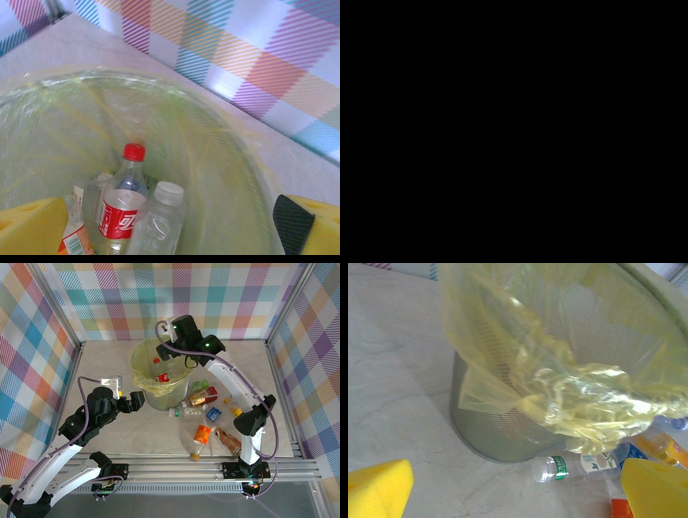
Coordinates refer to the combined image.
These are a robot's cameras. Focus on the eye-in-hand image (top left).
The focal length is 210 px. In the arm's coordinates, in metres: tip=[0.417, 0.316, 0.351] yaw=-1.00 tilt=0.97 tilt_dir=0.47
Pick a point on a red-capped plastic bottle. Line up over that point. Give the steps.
Red-capped plastic bottle: at (125, 196)
Where the gripper would land: (148, 230)
Error right in the image ≈ -0.033 m
Error up in the image ≈ 0.043 m
Image right, in the arm's axes = (cos(yaw), sin(yaw)) = (cos(-1.00), sin(-1.00)) = (0.540, -0.841)
Image up, in the arm's axes = (-sin(yaw), cos(yaw)) = (0.841, 0.540)
Move = error right × image right + error up × image up = -0.033 × (0.540, -0.841) + 0.043 × (0.841, 0.540) = (0.018, 0.051) m
Target = tip + move = (0.417, 0.316) + (0.018, 0.051) = (0.435, 0.367) m
Distance to move = √(0.018² + 0.051²) = 0.054 m
Lined up before moving (within 0.02 m)? 0.054 ≥ 0.02, so no
